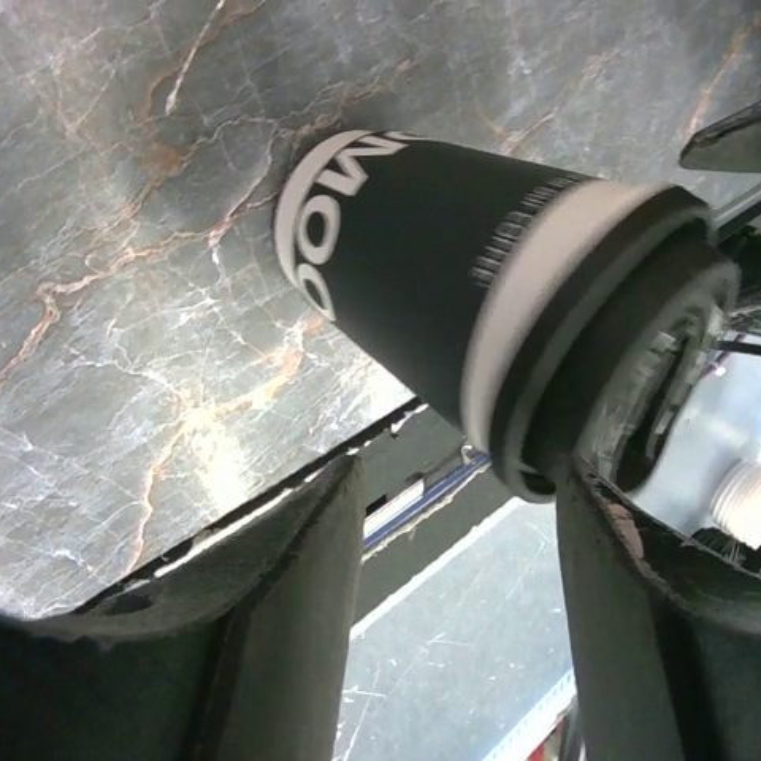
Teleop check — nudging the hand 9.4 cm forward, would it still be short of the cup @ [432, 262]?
no
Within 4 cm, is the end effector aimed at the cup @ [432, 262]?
yes
